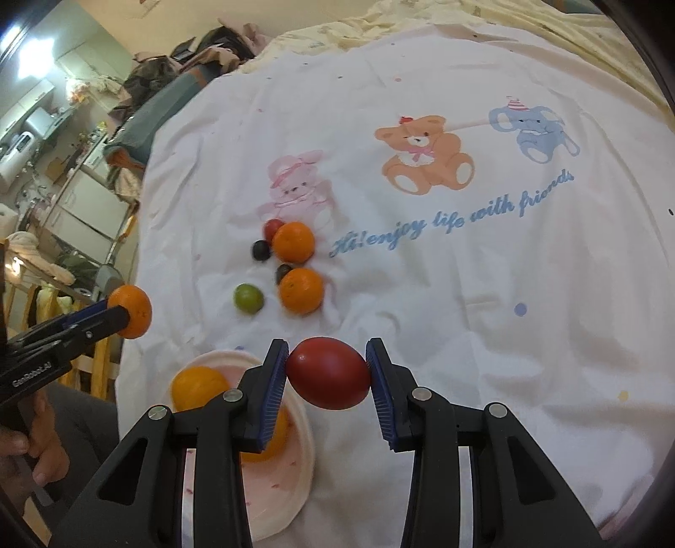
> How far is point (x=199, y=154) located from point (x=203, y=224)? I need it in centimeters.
23.9
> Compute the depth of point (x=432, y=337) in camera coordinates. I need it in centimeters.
18.8
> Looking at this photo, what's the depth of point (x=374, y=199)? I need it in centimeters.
25.7
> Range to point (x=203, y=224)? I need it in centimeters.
35.5
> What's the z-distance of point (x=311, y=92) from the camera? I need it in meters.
0.410
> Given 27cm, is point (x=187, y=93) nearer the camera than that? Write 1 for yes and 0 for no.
0
